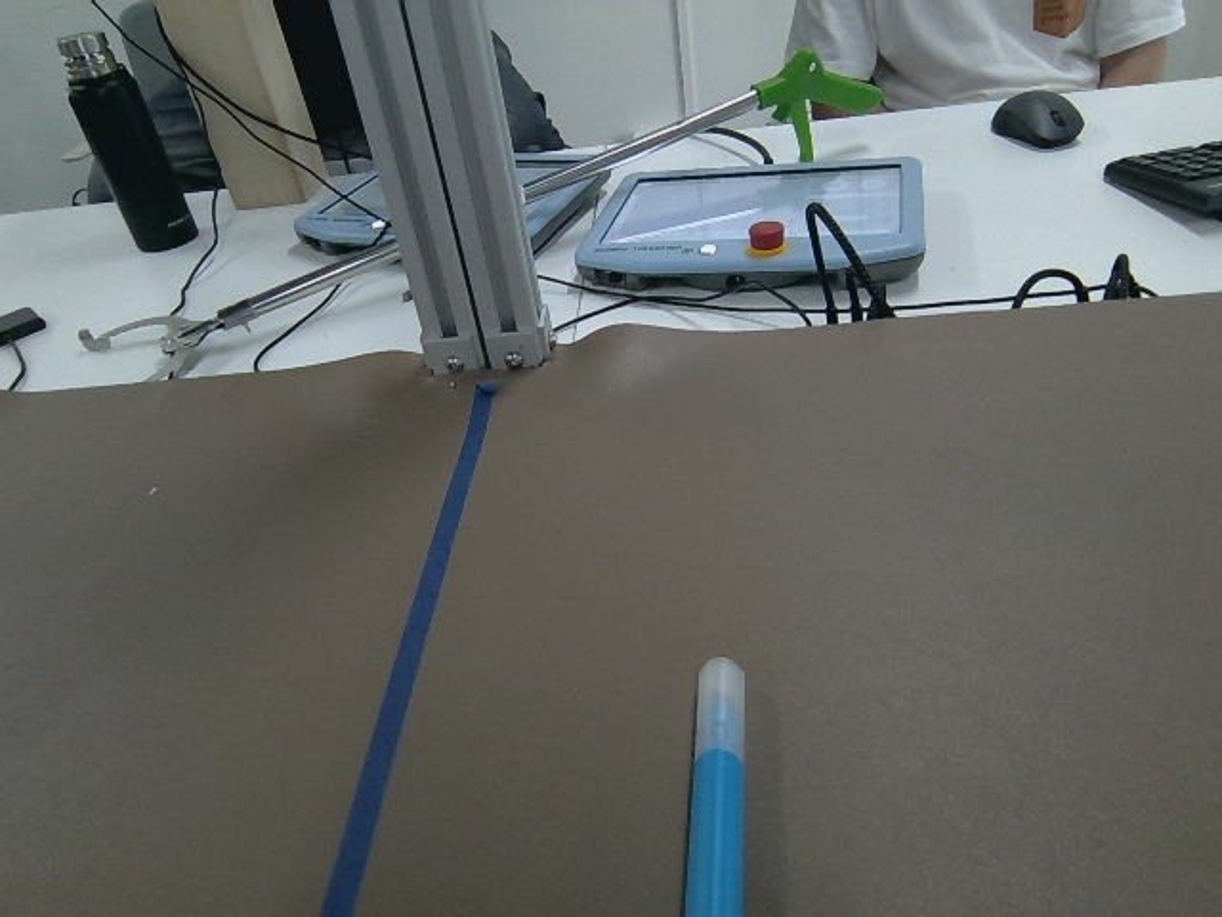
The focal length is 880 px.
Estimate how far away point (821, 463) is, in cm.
40.3
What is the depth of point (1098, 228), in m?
0.74
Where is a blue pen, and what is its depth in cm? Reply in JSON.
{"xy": [718, 772], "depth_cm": 28.1}
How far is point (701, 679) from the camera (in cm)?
31.6
